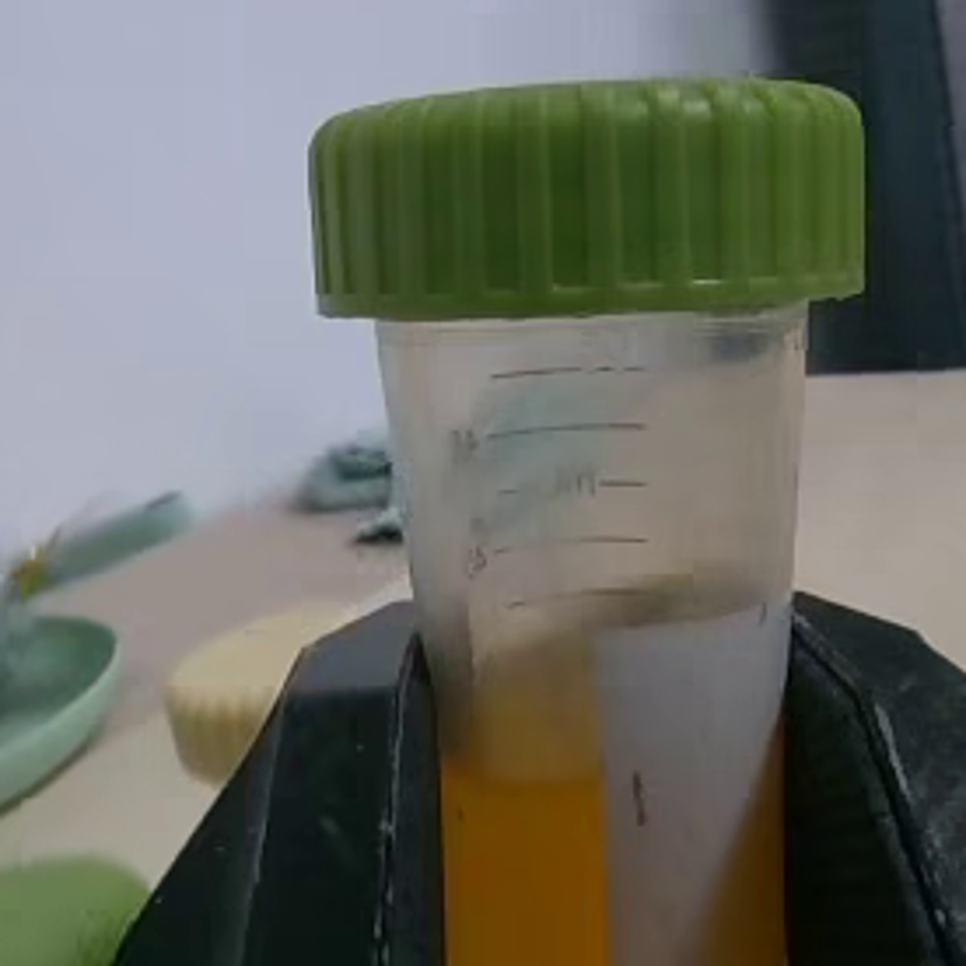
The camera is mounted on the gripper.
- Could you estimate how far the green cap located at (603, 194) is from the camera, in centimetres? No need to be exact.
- 7 cm
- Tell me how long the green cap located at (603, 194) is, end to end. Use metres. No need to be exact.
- 0.03 m
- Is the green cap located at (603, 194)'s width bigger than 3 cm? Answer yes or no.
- No
